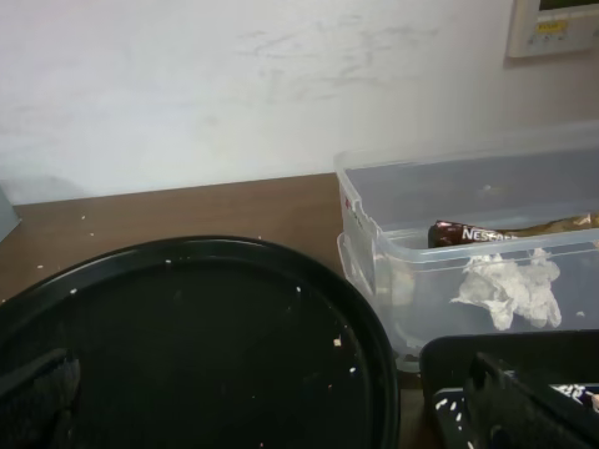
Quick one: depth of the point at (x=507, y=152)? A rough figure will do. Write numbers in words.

seventeen inches

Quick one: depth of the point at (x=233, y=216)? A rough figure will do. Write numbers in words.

twenty-one inches

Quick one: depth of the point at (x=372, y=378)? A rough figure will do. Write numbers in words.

eleven inches

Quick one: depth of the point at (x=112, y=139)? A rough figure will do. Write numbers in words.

twenty-three inches

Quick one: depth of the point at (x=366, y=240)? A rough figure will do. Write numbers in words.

twelve inches

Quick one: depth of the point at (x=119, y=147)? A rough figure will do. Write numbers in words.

twenty-three inches

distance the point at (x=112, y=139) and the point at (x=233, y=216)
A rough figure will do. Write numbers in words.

nine inches

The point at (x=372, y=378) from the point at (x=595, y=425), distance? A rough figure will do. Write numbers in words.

nine inches

